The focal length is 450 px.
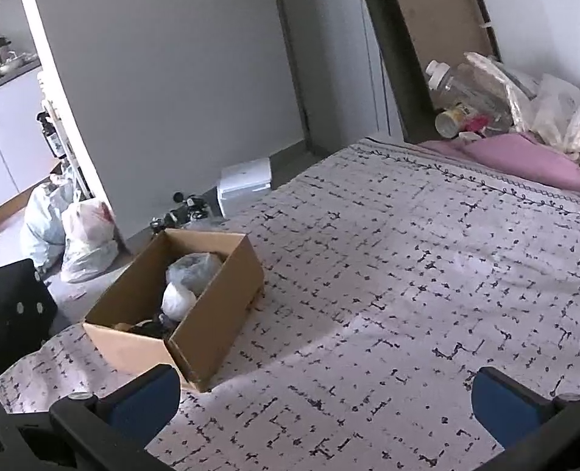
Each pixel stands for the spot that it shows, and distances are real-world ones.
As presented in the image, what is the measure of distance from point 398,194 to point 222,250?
1.029ft

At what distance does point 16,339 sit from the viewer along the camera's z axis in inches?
48.30

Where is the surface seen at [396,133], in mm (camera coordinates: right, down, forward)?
(381, -373, 1588)

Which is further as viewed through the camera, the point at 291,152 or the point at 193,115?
the point at 291,152

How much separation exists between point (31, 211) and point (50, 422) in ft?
6.177

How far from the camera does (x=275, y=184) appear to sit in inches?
73.62

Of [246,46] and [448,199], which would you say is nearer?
[448,199]

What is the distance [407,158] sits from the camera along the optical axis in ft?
2.732

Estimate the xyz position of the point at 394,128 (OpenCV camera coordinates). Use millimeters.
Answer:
(371, -389, 1583)

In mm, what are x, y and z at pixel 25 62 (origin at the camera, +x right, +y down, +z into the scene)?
(-1547, -1013, 2186)

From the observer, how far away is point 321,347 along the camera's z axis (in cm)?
52.5

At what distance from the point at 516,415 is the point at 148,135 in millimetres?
1640

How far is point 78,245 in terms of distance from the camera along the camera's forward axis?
1571 millimetres

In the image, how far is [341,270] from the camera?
63.9 cm

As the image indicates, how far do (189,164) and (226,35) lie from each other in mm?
523

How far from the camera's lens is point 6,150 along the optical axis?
2226 millimetres

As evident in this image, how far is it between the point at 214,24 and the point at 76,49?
1.733 feet

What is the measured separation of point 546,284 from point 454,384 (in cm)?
19.2

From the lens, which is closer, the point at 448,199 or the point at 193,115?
the point at 448,199

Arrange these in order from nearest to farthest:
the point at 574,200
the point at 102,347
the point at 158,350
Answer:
the point at 158,350, the point at 102,347, the point at 574,200

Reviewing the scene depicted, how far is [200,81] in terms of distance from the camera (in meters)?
1.626

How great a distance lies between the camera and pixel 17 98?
2166mm

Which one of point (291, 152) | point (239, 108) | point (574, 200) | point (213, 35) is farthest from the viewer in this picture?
point (291, 152)
